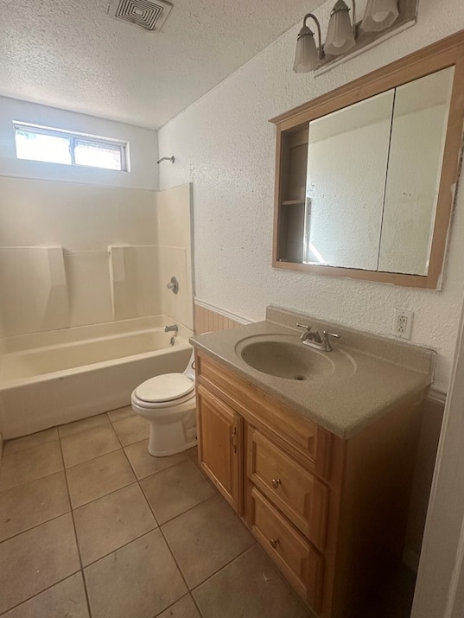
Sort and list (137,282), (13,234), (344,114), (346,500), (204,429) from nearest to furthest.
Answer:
(346,500)
(344,114)
(204,429)
(13,234)
(137,282)

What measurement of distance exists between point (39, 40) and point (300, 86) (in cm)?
139

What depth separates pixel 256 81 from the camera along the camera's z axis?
1.65 metres

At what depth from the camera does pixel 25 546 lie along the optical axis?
56.6 inches

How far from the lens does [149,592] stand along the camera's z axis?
48.9 inches

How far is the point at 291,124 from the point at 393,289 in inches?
38.2

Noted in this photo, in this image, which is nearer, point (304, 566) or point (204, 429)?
point (304, 566)

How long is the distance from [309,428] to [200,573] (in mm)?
889

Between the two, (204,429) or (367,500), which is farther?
(204,429)

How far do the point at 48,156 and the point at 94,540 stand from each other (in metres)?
2.80

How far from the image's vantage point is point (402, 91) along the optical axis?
1060mm

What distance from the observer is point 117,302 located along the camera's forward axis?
3042 mm

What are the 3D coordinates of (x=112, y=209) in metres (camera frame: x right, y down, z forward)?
(-1.14, -0.97, 2.86)

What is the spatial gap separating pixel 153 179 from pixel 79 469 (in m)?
2.52

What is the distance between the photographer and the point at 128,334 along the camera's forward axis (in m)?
3.11

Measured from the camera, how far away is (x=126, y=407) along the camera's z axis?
2552 millimetres

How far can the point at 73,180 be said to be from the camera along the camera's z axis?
2.64 metres

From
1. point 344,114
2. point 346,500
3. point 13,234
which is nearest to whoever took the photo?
point 346,500

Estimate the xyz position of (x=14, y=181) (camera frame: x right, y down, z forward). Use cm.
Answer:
(-176, -104, 242)

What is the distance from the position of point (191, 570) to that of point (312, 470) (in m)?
0.80

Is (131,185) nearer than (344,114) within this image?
No

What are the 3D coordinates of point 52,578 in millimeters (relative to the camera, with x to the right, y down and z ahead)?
(-741, 1111, 1306)

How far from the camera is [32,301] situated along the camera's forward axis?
2656mm
